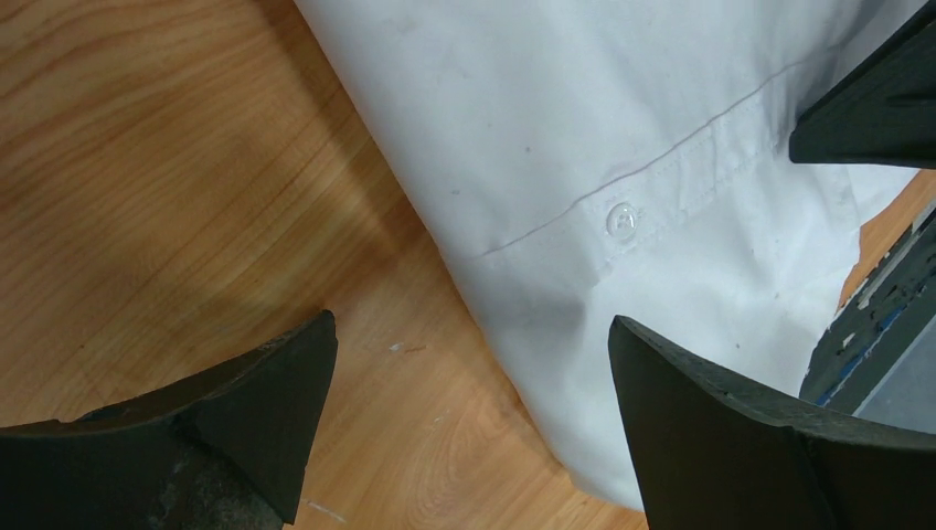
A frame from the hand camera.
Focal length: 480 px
I need to move sideways to line up with the button, and the move is 4.9 cm to the right.
From the end effector fingertips to the shirt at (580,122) it is 6.8 cm.
The depth at the button is 15.7 cm.
